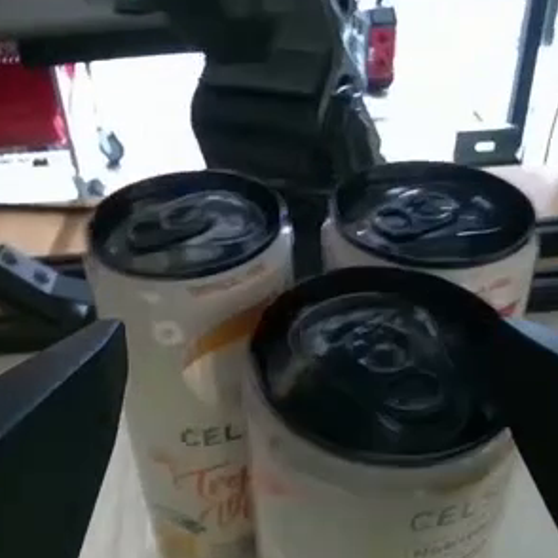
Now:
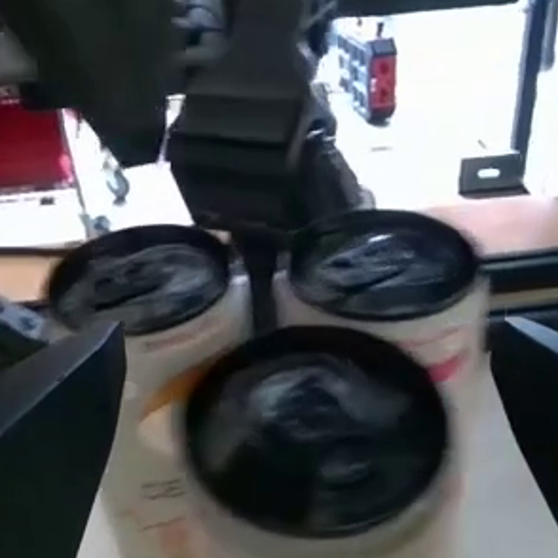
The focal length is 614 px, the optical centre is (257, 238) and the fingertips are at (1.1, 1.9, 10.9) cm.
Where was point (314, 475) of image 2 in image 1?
[380, 407]
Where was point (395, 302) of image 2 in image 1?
[448, 251]
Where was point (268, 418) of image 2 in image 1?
[333, 350]
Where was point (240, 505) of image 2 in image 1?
[308, 431]
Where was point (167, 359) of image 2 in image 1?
[215, 304]
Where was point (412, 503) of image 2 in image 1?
[483, 440]
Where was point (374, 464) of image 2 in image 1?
[444, 399]
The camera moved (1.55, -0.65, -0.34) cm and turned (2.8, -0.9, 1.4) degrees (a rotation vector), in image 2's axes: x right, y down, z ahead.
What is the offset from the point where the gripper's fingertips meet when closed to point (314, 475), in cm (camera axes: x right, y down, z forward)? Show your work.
Same point in image 1: (380, 407)
Lens distortion: small
With the camera's turn undone = (380, 407) rotated by (-2.8, 0.9, -1.4) degrees = (397, 437)
Shift in x = 397 - 314 = 83 px
Pixels from centre = 397 - 257 = 140 px
Depth = (focal length * move right - pixels from centre * move ahead) / shift = (614 * 1.55 - 140 * (-0.34)) / 83 = (951.7 - (-47.6)) / 83 = 999.3 / 83 = 12.0 cm
Right of the camera = (x - centre x) * depth / focal length = (314 - 257) * 12.0 / 614 = 1.1 cm
Down from the camera = (y - centre y) * depth / focal length = (475 - 238) * 12.0 / 614 = 4.6 cm
Offset = (right, down, depth) - fingertips = (1.1, 4.6, 12.0) - (1.1, 1.9, 10.9) = (0.0, 2.7, 1.1) cm
Between the fingers? no
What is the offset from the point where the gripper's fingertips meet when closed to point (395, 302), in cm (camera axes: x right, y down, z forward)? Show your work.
Same point in image 1: (448, 251)
Lens distortion: small
With the camera's turn undone = (448, 251) rotated by (-2.8, 0.9, -1.4) degrees = (460, 276)
Shift in x = 460 - 395 = 65 px
Pixels from centre = 460 - 257 = 203 px
Depth = (focal length * move right - pixels from centre * move ahead) / shift = (614 * 1.55 - 203 * (-0.34)) / 65 = (951.7 - (-69.02)) / 65 = 1020.72 / 65 = 15.7 cm
Right of the camera = (x - centre x) * depth / focal length = (395 - 257) * 15.7 / 614 = 3.5 cm
Down from the camera = (y - centre y) * depth / focal length = (302 - 238) * 15.7 / 614 = 1.6 cm
Offset = (right, down, depth) - fingertips = (3.5, 1.6, 15.7) - (1.1, 1.9, 10.9) = (2.4, -0.3, 4.8) cm
Between the fingers? no
